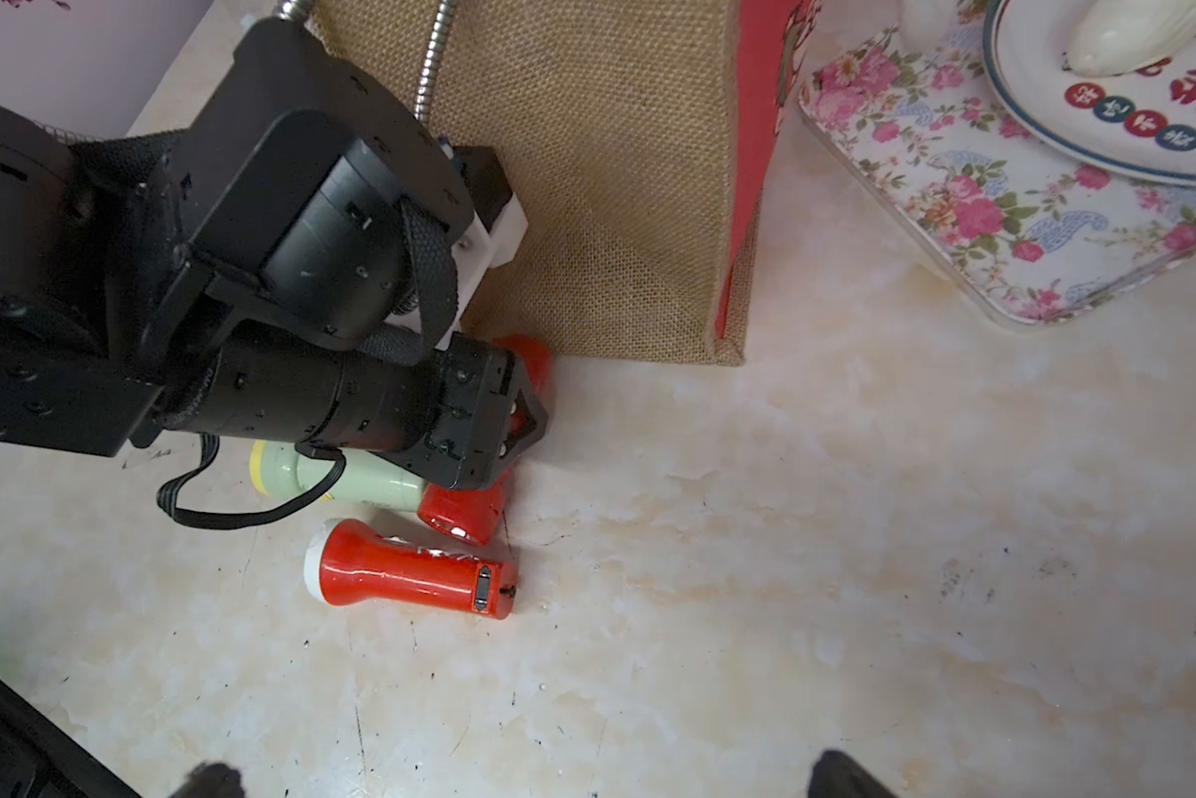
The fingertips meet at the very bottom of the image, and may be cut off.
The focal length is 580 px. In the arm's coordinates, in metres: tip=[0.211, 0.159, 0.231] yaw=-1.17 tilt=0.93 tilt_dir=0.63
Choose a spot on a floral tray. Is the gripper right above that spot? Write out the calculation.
Floral tray: at (1054, 234)
Where the gripper would land: (655, 768)
Offset right in the picture ≈ 0.238 m
Offset up in the picture ≈ 0.249 m
Picture right, in the arm's axes = (cos(yaw), sin(yaw)) = (cos(-1.17), sin(-1.17)) = (0.390, -0.921)
Picture up, in the arm's axes = (-sin(yaw), cos(yaw)) = (0.921, 0.390)
Move = offset right * picture right + offset up * picture up = 0.238 * (0.390, -0.921) + 0.249 * (0.921, 0.390) = (0.322, -0.122) m
Goal = tip + move = (0.211, 0.159) + (0.322, -0.122) = (0.533, 0.037) m
Distance to move = sqrt(0.322^2 + (-0.122)^2) = 0.344 m
Lined up (within 0.02 m)? 0.344 >= 0.02, so no
